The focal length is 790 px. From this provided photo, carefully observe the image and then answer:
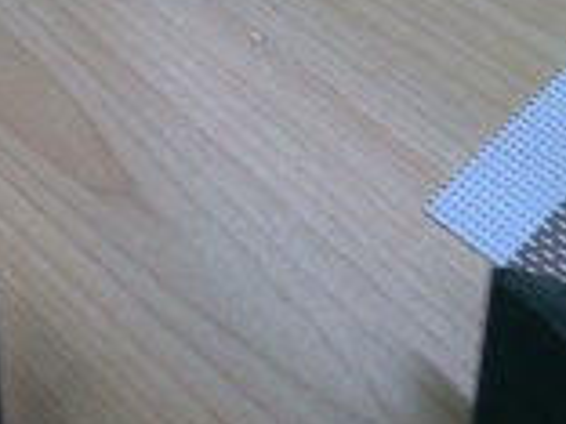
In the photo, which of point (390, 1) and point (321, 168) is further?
point (390, 1)

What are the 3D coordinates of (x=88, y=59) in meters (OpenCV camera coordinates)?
(-0.033, -0.026, 0.133)

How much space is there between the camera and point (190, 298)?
11.2 centimetres

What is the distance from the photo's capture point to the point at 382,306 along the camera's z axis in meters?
0.12

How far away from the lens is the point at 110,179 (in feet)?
0.40

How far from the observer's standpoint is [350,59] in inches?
5.49

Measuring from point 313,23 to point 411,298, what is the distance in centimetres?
5.4

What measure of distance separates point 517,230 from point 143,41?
2.69 inches

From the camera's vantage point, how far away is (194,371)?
4.20 inches

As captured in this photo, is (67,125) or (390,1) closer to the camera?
(67,125)

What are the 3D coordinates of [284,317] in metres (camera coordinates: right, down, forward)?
(0.000, 0.015, 0.113)

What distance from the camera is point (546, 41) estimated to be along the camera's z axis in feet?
0.48

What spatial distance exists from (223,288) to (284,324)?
0.01 meters

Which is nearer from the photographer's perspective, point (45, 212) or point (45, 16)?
point (45, 212)

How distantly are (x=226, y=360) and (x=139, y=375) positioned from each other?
0.01m

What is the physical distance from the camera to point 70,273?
112mm

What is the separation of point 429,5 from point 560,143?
34 millimetres

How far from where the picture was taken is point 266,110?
0.432 feet

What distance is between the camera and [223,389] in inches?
4.17

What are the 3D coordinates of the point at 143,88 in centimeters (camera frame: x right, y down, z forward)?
(-2.3, -2.0, 13.1)
